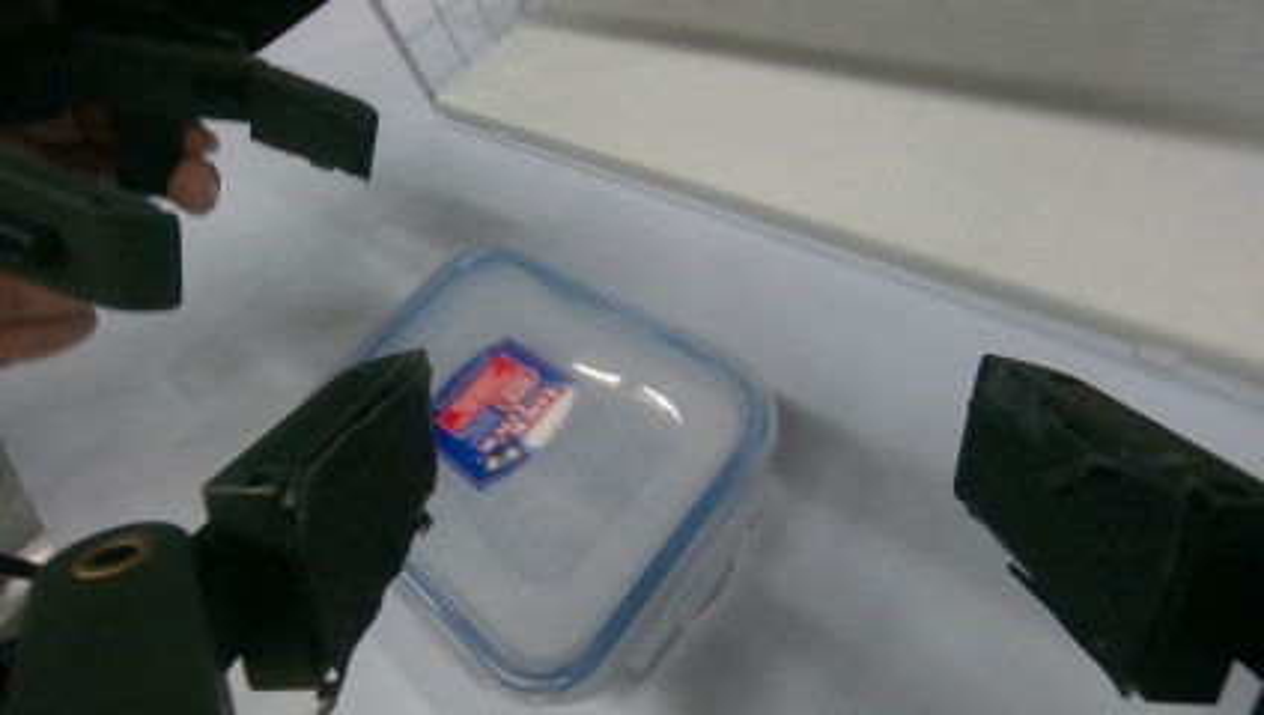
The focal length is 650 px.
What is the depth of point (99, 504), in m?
0.261
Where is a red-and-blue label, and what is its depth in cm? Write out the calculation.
Pixel: (499, 400)
Opposite edges: (451, 461), (542, 359)
Apparent span = √((542 − 451)² + (461 − 359)²) = 137 px
True span ≈ 3.5 cm
Depth = focal length × true span / apparent span = 650 × 3.5 / 137 = 16.6 cm
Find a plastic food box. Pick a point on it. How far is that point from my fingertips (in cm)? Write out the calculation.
Where the fingertips would meet: at (682, 394), depth ≈ 11.2 cm
Plastic food box: at (606, 424), depth ≈ 15.9 cm
Ahead = object depth − fingertip depth = 15.9 − 11.2 = 4.7 cm
Right of the fingertips ≈ -1.5 cm
Down from the fingertips ≈ 1.0 cm
Straight-line distance = √(ahead² + right² + down²) = √(4.7² + (-1.5)² + 1.0²) = 5.0 cm
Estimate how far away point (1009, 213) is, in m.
0.207
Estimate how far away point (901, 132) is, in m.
0.241
